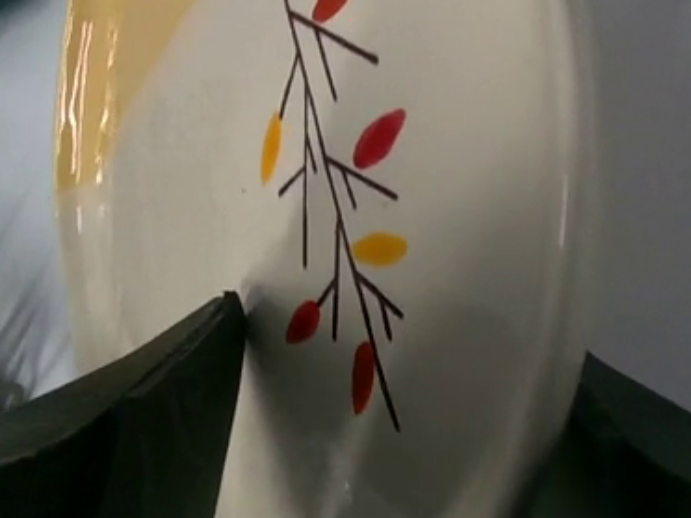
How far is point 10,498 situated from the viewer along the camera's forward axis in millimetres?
66

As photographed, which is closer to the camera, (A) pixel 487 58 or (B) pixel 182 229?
(A) pixel 487 58

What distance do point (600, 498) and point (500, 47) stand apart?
5.8cm

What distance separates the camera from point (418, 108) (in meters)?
0.109

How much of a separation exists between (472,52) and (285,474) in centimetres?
8.2

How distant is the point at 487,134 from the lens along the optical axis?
0.098 m

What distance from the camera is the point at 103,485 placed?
0.084 metres

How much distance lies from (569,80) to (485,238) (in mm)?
24

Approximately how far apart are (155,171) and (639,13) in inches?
4.83

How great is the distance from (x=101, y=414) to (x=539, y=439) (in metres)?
0.053

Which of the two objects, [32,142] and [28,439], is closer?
[28,439]

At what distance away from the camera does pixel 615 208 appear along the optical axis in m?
0.157

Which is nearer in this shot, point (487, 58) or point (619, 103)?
point (487, 58)

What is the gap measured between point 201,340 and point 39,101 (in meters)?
0.200

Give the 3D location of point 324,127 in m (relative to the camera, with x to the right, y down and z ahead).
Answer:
(-0.004, -0.023, 0.127)

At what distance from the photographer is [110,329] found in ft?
0.689

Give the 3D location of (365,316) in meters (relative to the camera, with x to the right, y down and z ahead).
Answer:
(0.003, 0.009, 0.116)

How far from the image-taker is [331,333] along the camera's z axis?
12.3 centimetres

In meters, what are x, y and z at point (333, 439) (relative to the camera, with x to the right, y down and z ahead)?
(-0.002, 0.030, 0.123)

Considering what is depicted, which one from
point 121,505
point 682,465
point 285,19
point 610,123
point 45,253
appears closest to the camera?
point 682,465

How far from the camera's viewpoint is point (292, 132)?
0.443 feet

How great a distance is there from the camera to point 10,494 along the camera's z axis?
0.215 ft

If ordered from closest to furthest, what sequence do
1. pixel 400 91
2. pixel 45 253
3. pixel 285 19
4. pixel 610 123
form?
pixel 400 91, pixel 285 19, pixel 610 123, pixel 45 253
